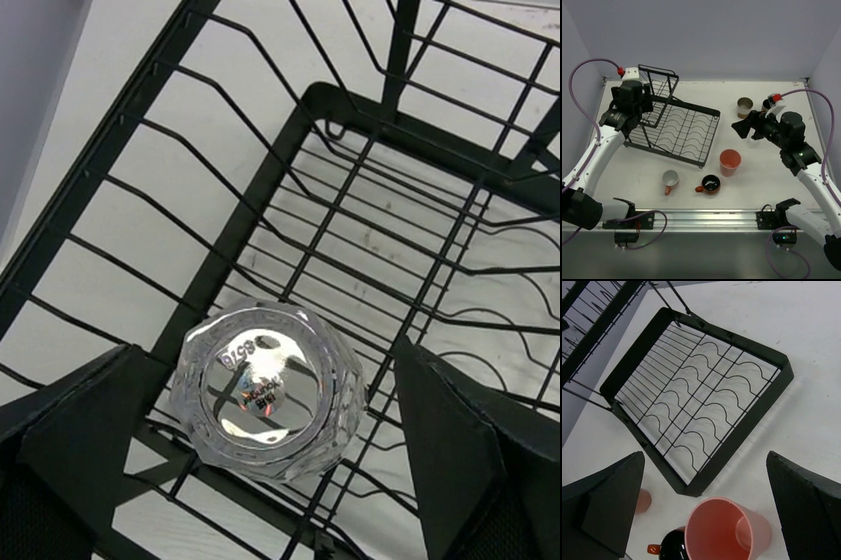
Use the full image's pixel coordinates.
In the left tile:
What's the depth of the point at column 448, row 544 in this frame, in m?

Close to 0.097 m.

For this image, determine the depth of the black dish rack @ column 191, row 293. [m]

It's roughly 0.362 m from the lens.

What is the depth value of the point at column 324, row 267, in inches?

The depth is 15.5 in.

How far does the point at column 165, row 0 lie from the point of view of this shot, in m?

Approximately 0.495 m.

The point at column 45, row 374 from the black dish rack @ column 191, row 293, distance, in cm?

It comes to 15.4 cm.

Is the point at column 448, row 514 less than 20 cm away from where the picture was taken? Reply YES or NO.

YES

